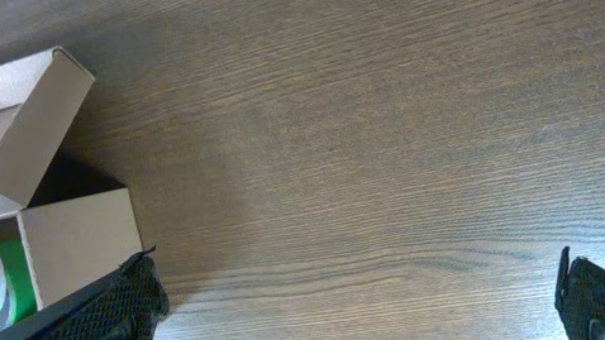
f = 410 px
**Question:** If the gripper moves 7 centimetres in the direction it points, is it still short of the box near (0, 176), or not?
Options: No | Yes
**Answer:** Yes

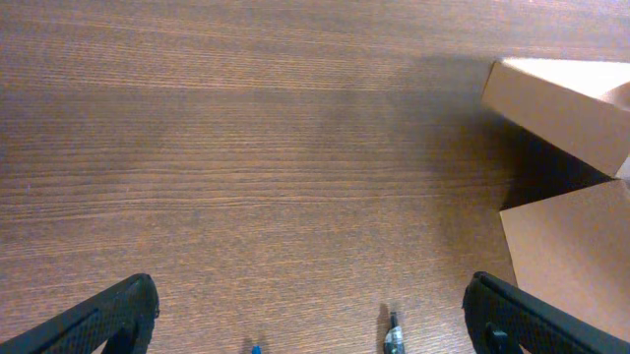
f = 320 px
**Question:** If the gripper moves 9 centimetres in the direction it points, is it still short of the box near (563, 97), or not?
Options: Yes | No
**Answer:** Yes

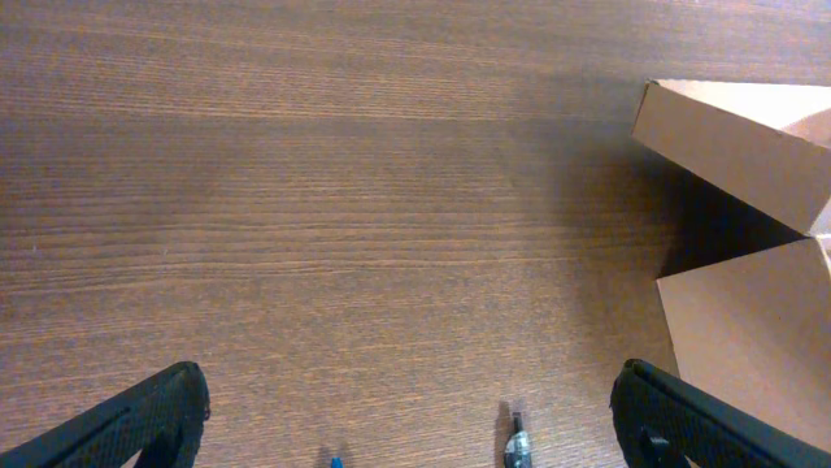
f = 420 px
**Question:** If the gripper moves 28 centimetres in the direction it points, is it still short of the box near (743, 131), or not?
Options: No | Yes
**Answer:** No

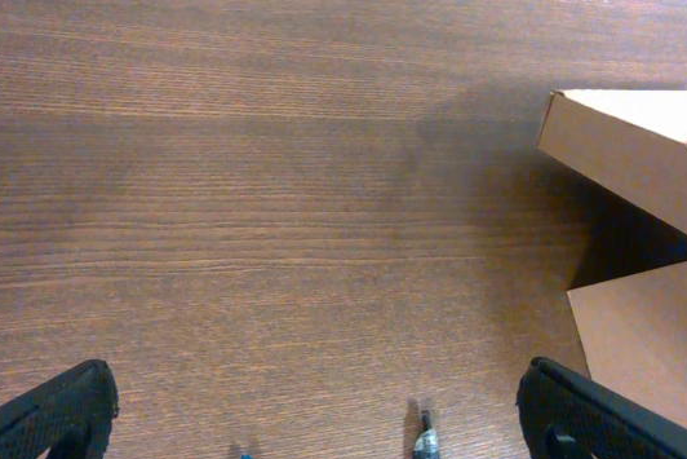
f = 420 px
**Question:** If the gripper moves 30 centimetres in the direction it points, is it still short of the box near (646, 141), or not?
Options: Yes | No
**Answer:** No

